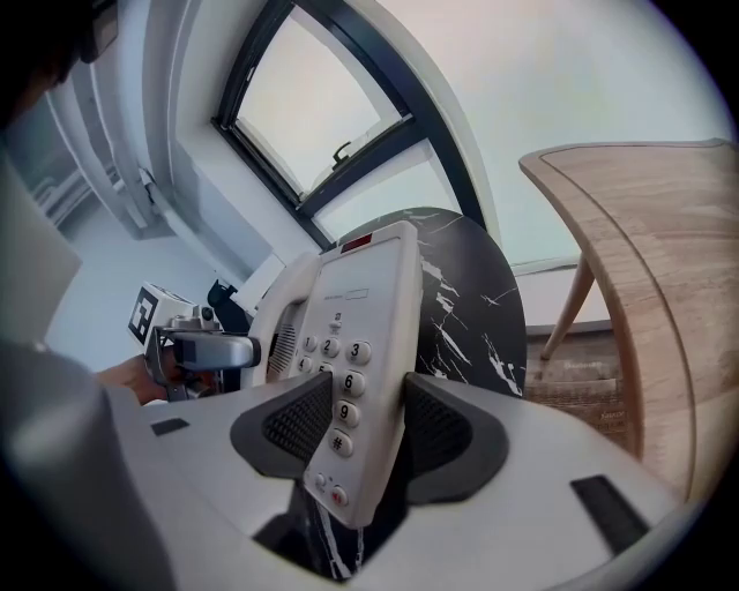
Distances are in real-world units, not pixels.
How far is the point at (405, 182) to the point at (469, 226)? Answer: 622mm
how far away is the point at (267, 231) from the camera in this shot Answer: It's about 902mm away.
Which is the closer of the two, the point at (277, 271) or the point at (405, 182)? Answer: The point at (405, 182) is closer to the camera.
i need the depth for the point at (487, 240) Answer: Approximately 180mm.
Can you tell if the point at (210, 269) is more than 600mm away from the camera? Return a boolean. Answer: true
If I'm looking through this camera, how far away is the point at (497, 149)? Answer: It's roughly 450mm from the lens.
